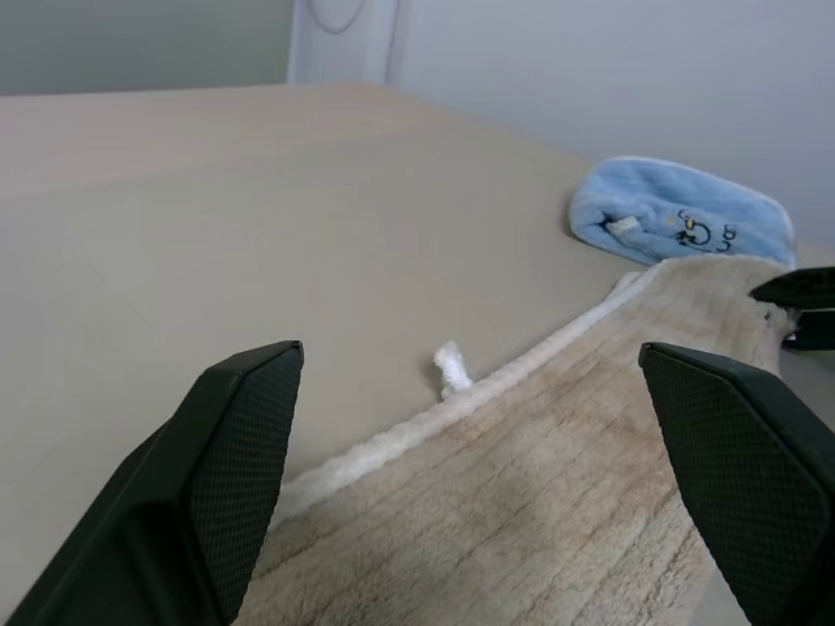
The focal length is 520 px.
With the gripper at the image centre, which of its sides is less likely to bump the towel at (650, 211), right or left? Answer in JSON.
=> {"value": "left"}
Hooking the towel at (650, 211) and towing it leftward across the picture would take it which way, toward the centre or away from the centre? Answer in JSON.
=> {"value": "toward the centre"}
